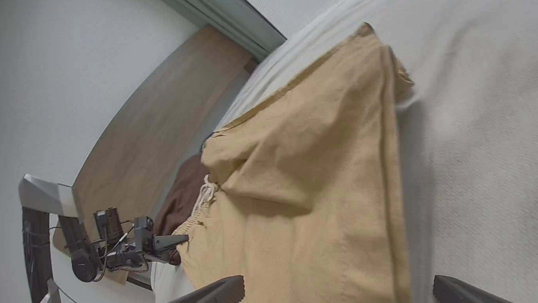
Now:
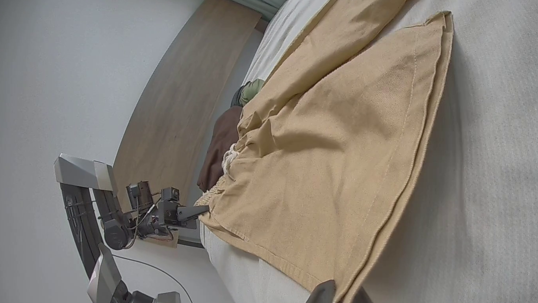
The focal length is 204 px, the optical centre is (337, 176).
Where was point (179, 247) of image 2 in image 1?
[128, 285]
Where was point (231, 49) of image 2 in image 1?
[215, 86]
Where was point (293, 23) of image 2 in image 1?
[275, 76]
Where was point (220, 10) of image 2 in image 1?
[212, 43]
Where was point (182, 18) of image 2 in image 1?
[173, 43]
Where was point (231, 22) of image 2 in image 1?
[221, 57]
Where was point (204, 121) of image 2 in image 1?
[174, 156]
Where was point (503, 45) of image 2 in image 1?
[505, 208]
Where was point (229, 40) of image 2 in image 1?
[215, 75]
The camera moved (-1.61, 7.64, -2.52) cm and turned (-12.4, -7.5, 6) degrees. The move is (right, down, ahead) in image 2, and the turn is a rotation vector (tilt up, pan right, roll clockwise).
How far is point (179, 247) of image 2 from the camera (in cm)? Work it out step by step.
In image 1: (128, 285)
Lens distortion: too large to triangulate
Estimated depth ≈ 82.9 cm
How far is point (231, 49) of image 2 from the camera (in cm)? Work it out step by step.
In image 1: (215, 86)
Lens distortion: too large to triangulate
Estimated depth ≈ 102.7 cm
